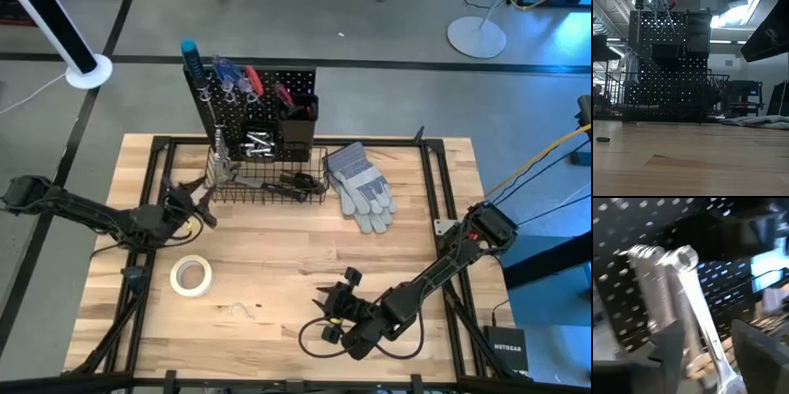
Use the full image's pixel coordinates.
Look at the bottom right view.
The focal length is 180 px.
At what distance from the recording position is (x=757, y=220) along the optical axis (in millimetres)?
186

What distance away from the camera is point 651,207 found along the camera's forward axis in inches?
9.24

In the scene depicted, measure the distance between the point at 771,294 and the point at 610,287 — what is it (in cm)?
48.0

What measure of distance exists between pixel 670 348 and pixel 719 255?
15.0cm

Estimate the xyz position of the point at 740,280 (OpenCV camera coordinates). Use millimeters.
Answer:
(105, -34, 375)

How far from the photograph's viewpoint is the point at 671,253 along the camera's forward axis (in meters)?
0.147

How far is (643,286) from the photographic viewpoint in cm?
21.0

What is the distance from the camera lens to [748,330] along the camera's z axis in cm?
8.7

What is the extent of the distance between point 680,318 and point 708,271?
0.166 m

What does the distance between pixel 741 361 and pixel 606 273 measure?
192 millimetres

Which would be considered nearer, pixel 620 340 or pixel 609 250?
pixel 609 250

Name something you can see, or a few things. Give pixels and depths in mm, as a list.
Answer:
- peg board (620,268): 225 mm
- silver wrench (699,320): 154 mm

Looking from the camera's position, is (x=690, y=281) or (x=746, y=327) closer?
(x=746, y=327)

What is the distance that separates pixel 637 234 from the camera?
230mm

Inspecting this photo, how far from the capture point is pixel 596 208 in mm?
196

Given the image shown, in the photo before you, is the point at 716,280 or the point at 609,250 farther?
the point at 716,280

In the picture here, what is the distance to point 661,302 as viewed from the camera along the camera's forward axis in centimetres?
18.8

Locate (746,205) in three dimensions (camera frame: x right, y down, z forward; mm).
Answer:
(85, -138, 272)
